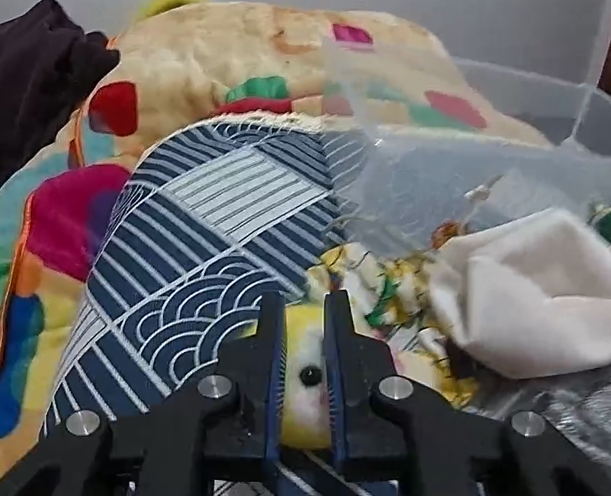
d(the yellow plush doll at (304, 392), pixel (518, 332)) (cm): 7.8
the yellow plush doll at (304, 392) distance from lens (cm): 11.3
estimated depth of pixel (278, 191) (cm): 25.3
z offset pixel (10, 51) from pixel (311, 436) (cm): 40.6
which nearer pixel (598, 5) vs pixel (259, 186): pixel (259, 186)
